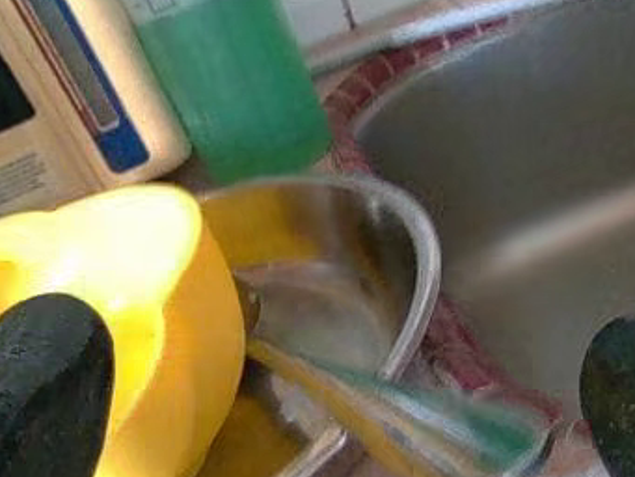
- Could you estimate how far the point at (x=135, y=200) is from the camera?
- ~21.2 cm
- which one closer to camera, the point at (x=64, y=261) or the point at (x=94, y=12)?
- The point at (x=64, y=261)
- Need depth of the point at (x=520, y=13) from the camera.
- ~41.5 cm
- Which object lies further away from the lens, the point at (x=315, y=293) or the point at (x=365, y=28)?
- The point at (x=365, y=28)
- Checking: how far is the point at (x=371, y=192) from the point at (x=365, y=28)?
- ~28.1 cm
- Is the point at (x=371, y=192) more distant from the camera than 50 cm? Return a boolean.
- False
